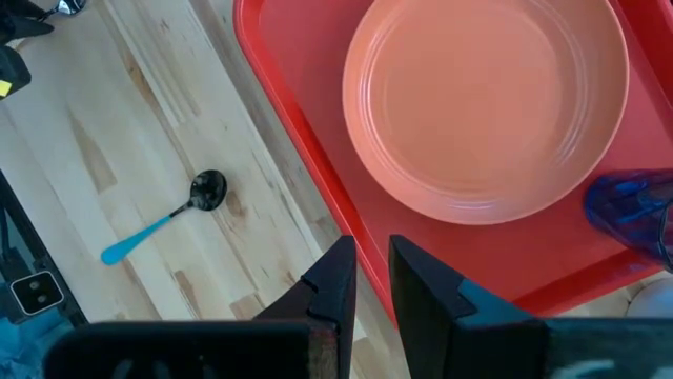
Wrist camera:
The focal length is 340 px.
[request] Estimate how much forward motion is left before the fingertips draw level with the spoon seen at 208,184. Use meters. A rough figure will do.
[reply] 0.25 m.
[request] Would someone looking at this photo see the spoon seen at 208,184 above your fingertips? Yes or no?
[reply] Yes.
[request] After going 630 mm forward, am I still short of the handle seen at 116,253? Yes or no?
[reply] No.
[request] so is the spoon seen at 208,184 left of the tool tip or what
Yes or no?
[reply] Yes.
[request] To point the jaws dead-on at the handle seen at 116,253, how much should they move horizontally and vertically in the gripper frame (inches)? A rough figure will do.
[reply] Left by 11 in / down by 6 in.
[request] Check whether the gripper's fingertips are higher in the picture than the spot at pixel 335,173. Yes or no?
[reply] No.
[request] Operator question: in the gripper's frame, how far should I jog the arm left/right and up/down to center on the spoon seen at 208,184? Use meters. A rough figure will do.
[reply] Left by 0.16 m / down by 0.07 m.
